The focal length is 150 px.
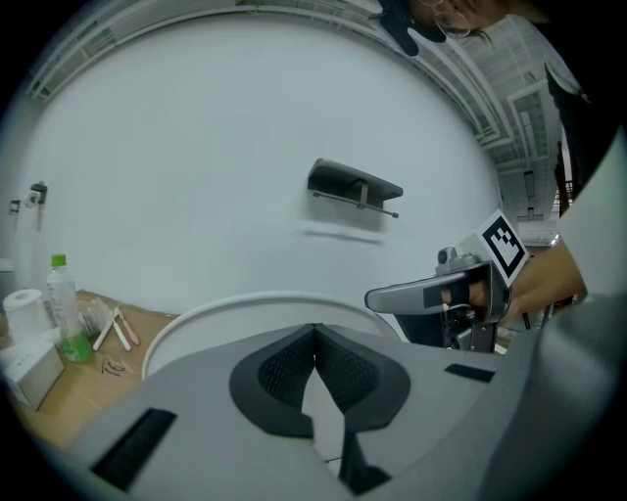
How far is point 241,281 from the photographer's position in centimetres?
36.6

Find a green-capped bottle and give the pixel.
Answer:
(60, 303)

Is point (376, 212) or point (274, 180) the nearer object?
point (274, 180)

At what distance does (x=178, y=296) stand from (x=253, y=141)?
491mm

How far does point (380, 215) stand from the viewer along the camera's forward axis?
484 mm

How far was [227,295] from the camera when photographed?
356 mm

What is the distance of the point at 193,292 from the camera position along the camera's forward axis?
1.080 ft

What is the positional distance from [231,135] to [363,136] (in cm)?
46.0

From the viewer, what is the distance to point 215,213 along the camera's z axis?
1.123 ft

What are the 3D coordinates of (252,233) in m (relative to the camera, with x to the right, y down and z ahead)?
(-0.155, -0.048, 0.371)

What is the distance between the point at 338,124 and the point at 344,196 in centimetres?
28.3

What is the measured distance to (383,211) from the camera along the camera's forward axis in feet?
1.319

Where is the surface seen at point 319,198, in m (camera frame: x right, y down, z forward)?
(0.024, -0.158, 0.420)

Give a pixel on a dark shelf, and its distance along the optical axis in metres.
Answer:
(352, 186), 0.404 metres

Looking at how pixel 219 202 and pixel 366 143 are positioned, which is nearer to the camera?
pixel 219 202

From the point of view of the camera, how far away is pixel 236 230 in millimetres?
360

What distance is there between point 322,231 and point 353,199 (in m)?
0.149

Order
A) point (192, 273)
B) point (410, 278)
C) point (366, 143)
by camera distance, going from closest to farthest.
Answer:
point (192, 273) < point (366, 143) < point (410, 278)

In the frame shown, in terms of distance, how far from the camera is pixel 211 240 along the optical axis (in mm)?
342
